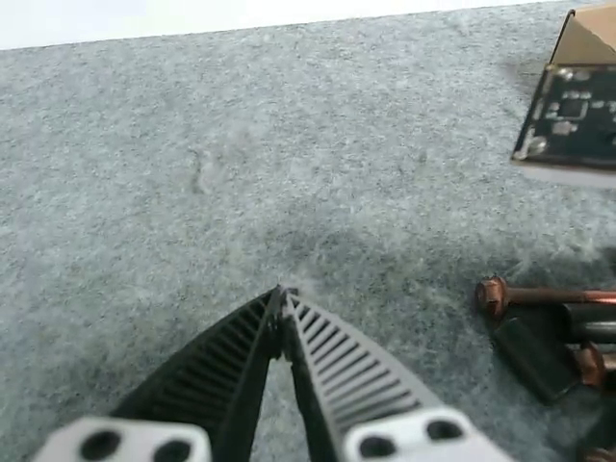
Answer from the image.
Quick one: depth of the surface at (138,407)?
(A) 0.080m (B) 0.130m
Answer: A
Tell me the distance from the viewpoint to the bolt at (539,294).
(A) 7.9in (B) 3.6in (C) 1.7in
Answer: A
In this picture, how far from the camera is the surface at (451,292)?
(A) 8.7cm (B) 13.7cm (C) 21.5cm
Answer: C
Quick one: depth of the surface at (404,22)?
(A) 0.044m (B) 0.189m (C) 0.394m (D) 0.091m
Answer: C
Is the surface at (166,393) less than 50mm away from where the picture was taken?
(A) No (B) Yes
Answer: A
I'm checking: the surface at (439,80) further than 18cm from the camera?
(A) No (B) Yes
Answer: B
